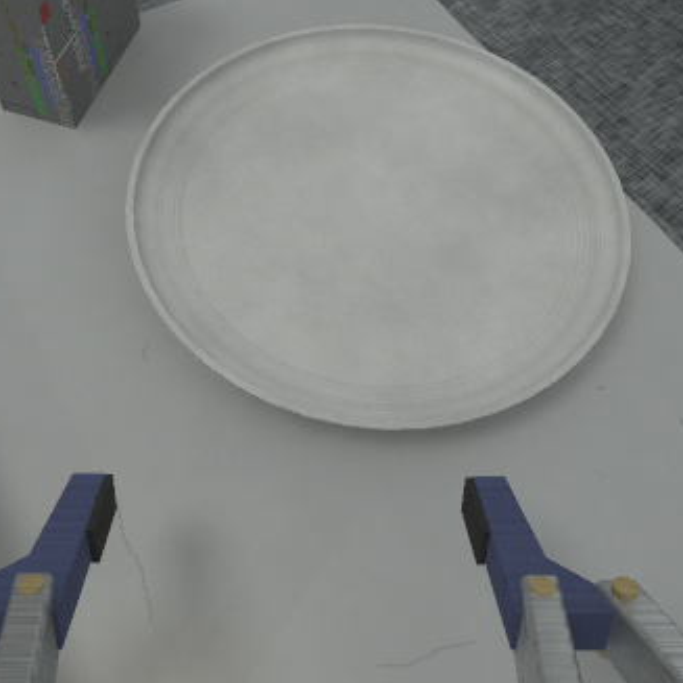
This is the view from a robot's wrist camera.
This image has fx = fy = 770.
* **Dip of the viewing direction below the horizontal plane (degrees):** 62
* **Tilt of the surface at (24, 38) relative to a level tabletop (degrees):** 90
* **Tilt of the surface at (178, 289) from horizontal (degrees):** 21
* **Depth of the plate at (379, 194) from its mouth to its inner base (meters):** 0.009
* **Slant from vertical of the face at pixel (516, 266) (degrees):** 90
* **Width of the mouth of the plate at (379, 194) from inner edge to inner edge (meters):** 0.159
